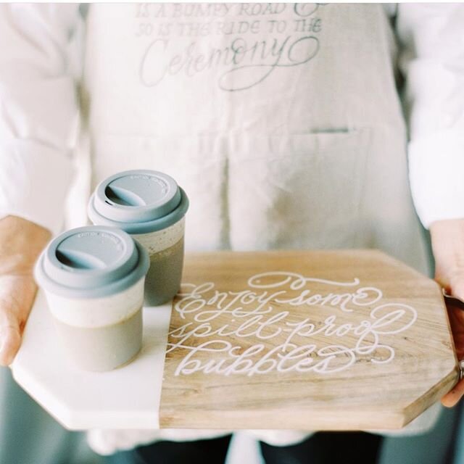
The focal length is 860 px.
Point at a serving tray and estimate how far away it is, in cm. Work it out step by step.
Location: (262, 348)
Opposite edges: (16, 377), (447, 326)
Size in pixels = sqrt((447 - 16)^2 + (377 - 326)^2) = 434 px
True size ≈ 38.3 cm
Distance = focal length * true size / size in pixels = 860 * 38.3 / 434 = 75.9 cm
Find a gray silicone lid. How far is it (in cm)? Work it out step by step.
Location: (91, 263)
Opposite edges: (35, 269), (148, 256)
Size in pixels = sqrt((148 - 35)^2 + (269 - 256)^2) = 114 px
True size ≈ 9.2 cm
Distance = focal length * true size / size in pixels = 860 * 9.2 / 114 = 69.4 cm
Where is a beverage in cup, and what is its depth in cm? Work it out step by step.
Location: (96, 294)
Opposite edges: (85, 228), (107, 370)
Size in pixels = sqrt((107 - 85)^2 + (370 - 228)^2) = 144 px
True size ≈ 11.7 cm
Distance = focal length * true size / size in pixels = 860 * 11.7 / 144 = 69.9 cm
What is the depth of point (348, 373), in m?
0.735
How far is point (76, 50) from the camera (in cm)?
100.8
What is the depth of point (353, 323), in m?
0.793
